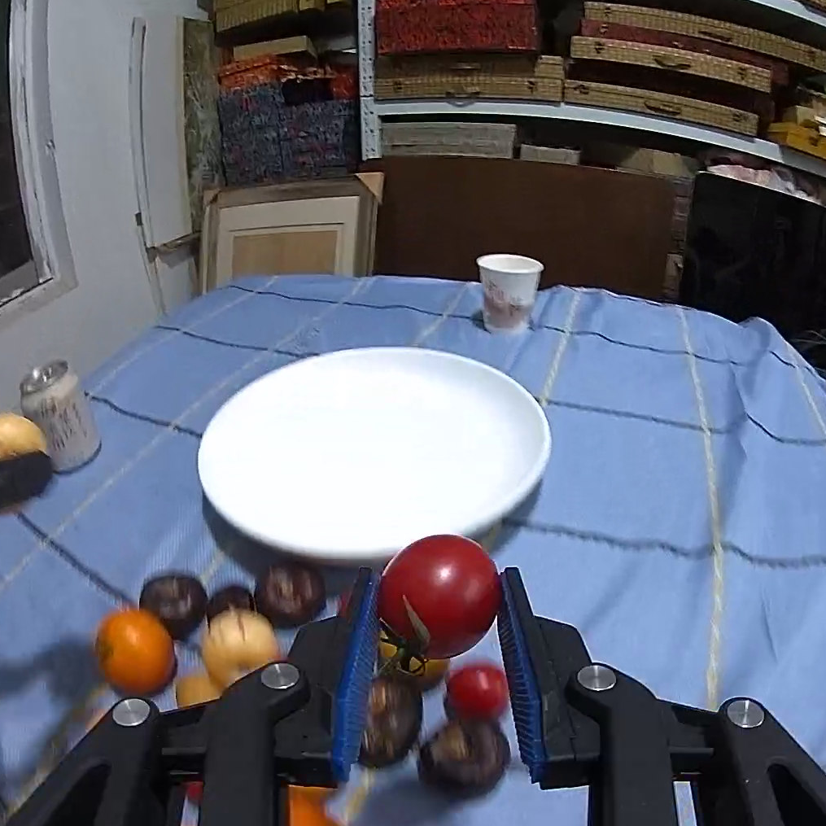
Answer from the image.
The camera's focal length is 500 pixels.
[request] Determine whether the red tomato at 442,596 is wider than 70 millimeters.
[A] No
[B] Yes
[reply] [A]
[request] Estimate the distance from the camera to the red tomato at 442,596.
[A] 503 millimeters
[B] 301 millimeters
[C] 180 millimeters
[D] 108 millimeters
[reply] [D]
